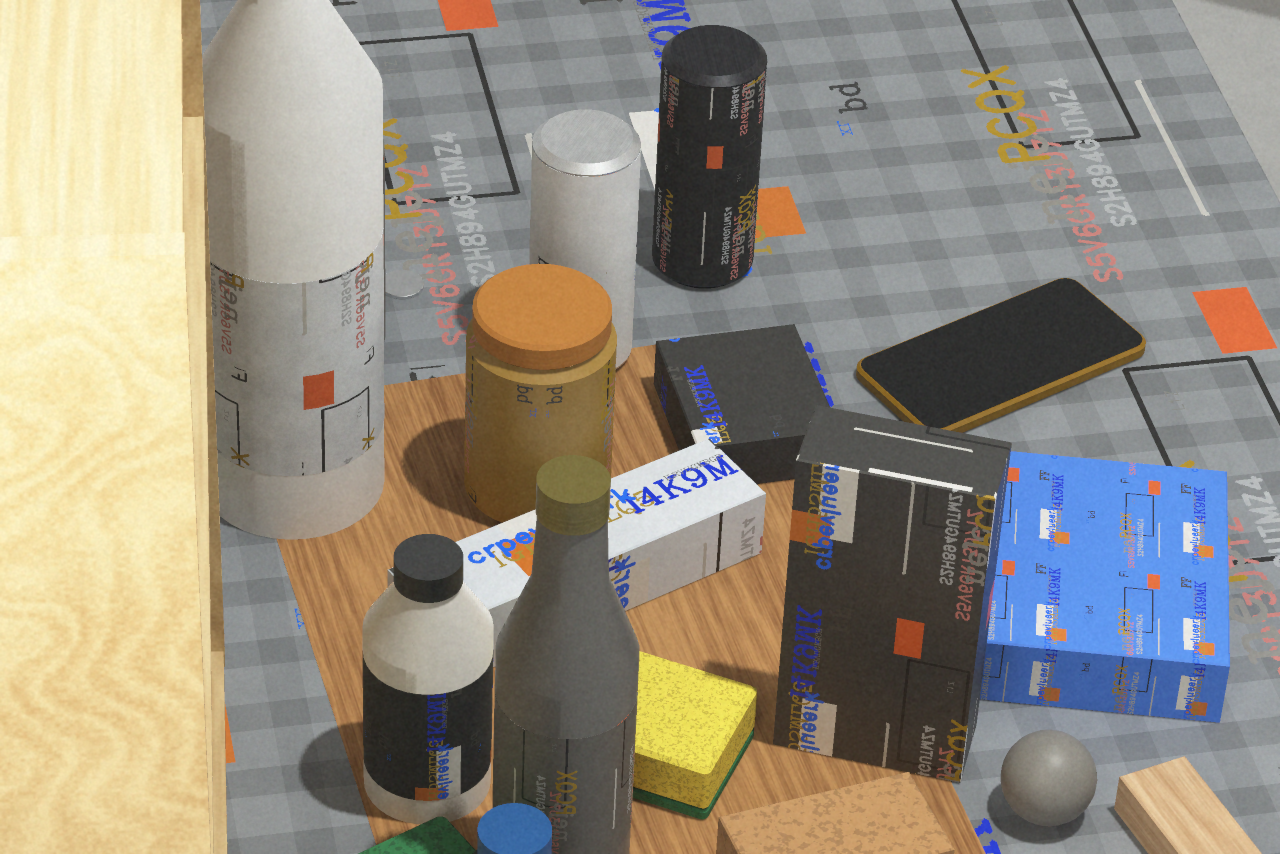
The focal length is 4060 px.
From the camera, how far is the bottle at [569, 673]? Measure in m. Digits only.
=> 1.66
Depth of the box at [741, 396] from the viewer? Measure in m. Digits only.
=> 1.99
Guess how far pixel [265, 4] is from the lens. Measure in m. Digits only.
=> 1.78
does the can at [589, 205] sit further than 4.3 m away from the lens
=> No.
